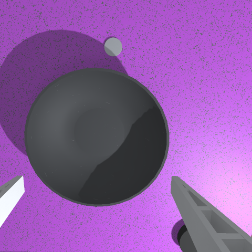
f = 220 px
- Please tell me the depth of the bowl seen at (96, 137) as seen from the camera.
- 11.3 inches.
- please estimate depth for pixel (40, 251)
- 13.0 inches.
- Give an estimate of the distance between the bowl seen at (96, 137) and the coin seen at (113, 46).
- 4.5 inches.
- What's the distance from my viewpoint to the coin seen at (113, 46)?
- 10.4 inches.
- depth check: pixel (38, 79) beyond pixel (99, 217)?
- No.
- What's the distance from my viewpoint to pixel (58, 121)?
- 10.8 inches.
